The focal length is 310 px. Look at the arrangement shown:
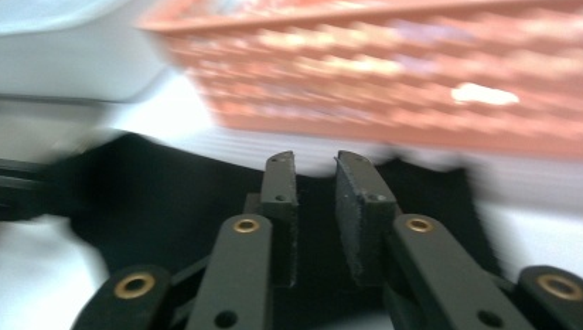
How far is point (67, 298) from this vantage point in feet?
0.537

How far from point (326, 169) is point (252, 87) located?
2.50 inches

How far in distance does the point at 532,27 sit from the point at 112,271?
22.2 centimetres

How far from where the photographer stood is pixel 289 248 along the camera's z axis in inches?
2.85

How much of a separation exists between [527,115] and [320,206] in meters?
0.101

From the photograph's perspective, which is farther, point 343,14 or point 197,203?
point 197,203

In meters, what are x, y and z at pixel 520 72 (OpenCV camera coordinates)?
(0.091, -0.037, 0.121)

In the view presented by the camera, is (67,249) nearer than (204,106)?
Yes

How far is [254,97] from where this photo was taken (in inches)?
7.27

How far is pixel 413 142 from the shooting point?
0.170 meters

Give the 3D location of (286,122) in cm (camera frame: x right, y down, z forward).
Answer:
(-0.3, -2.7, 19.3)

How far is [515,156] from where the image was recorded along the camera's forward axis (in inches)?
5.91

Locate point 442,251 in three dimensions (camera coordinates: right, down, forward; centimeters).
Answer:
(3.0, 1.7, 6.0)

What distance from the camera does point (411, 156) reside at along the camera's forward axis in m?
0.166

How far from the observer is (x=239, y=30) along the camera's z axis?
0.148 meters

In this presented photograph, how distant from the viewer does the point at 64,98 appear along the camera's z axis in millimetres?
309

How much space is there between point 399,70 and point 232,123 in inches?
4.69

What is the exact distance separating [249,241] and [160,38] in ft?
0.500

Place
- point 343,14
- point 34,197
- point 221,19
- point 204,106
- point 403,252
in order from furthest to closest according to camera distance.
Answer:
1. point 204,106
2. point 34,197
3. point 221,19
4. point 343,14
5. point 403,252

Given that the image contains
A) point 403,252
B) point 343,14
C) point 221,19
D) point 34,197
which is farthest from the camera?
point 34,197

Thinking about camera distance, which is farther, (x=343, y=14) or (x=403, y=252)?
(x=343, y=14)

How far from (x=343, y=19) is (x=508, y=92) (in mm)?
76

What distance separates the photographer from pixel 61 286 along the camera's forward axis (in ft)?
0.555
